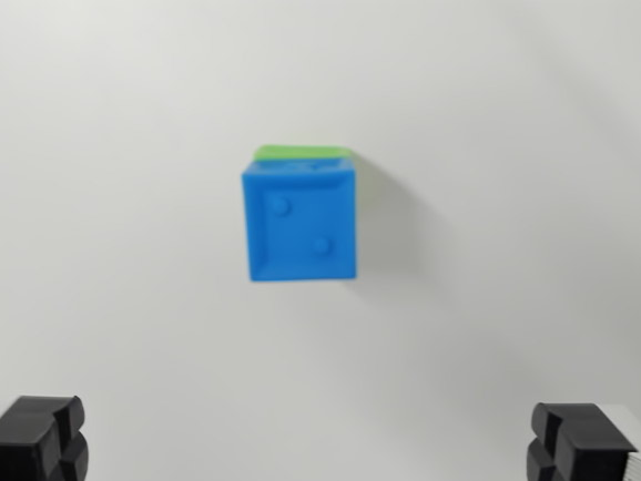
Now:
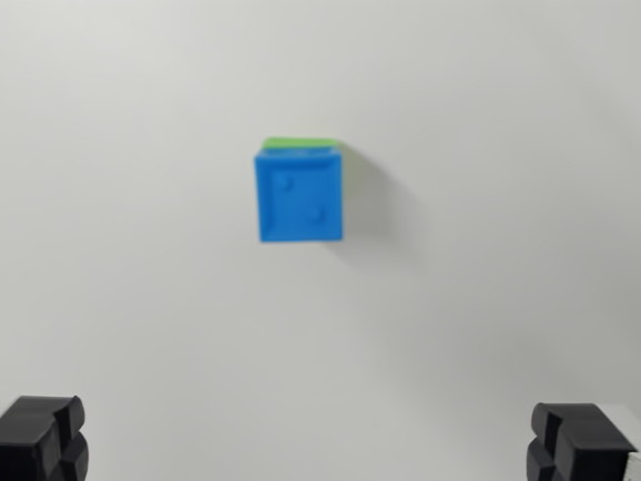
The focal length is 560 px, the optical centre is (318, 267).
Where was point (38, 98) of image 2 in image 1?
out of view
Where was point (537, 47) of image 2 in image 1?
[592, 31]
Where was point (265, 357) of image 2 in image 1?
[262, 409]
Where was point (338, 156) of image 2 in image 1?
[351, 172]
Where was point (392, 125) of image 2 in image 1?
[413, 130]
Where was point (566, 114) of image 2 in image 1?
[627, 114]
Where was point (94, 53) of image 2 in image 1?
[47, 46]
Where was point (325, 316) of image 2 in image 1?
[333, 360]
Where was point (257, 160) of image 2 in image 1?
[246, 178]
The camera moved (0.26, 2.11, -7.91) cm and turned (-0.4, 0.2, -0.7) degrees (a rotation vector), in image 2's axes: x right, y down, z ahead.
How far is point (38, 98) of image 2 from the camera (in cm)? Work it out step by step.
Match in image 1: out of view, so can't triangulate
Estimated depth ≈ 42.2 cm
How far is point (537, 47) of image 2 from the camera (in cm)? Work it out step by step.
Match in image 1: (592, 31)
Lens distortion: small
Without the rotation = (592, 31) rotated by (0.4, -0.2, 0.7) degrees = (593, 30)
Disparity in x = 593 − 537 = 56 px
Pixels from centre = 593 − 318 = 275 px
Depth = (focal length × move right − pixels from centre × move ahead) / disparity = (560 × 0.26 − 275 × (-7.91)) / 56 = (145.6 − (-2175.25)) / 56 = 2320.85 / 56 = 41.4 cm
